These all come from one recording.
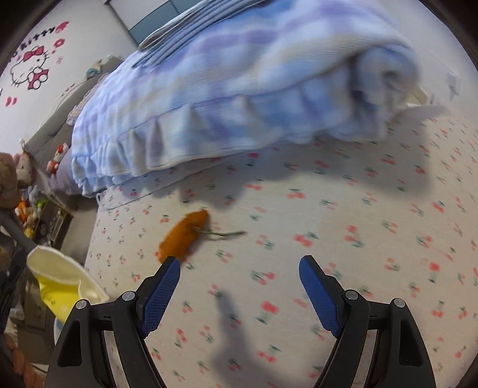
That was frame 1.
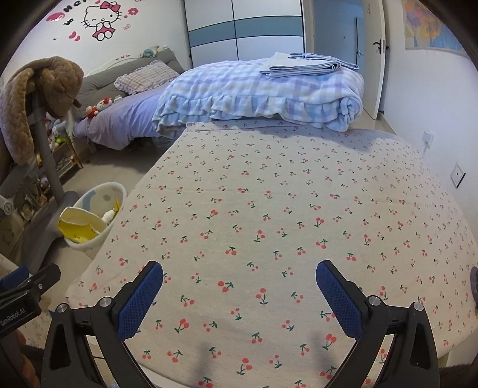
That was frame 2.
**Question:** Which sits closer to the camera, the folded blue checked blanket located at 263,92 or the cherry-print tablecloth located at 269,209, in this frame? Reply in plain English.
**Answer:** Of the two, the folded blue checked blanket located at 263,92 and the cherry-print tablecloth located at 269,209, the one nearest the camera is the cherry-print tablecloth.

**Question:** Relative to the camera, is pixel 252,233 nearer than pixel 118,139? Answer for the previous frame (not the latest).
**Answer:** Yep.

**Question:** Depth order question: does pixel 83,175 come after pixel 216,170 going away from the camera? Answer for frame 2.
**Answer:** Yep.

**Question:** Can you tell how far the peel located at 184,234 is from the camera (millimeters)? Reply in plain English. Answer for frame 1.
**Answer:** From where the picture was taken, the peel located at 184,234 is about 173 millimetres away.

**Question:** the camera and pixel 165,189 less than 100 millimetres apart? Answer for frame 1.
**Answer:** Nope.

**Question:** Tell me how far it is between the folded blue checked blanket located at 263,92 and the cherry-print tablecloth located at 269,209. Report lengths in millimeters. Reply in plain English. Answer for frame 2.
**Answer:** The distance separating the folded blue checked blanket located at 263,92 and the cherry-print tablecloth located at 269,209 is roughly 329 millimetres.

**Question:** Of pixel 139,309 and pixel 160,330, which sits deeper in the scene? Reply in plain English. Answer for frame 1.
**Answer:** Depth comparison of pixel 139,309 and pixel 160,330: the farther is pixel 160,330.

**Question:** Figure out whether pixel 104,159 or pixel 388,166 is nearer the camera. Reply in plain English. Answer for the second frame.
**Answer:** Checking pixel 388,166 against pixel 104,159, the one with less depth is pixel 388,166.

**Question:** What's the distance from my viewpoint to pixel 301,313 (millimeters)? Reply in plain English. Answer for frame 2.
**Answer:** The distance from the camera to pixel 301,313 is 160 millimetres.

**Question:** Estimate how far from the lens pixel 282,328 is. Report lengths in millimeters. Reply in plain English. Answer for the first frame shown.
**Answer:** From where the picture was taken, pixel 282,328 is about 115 millimetres away.

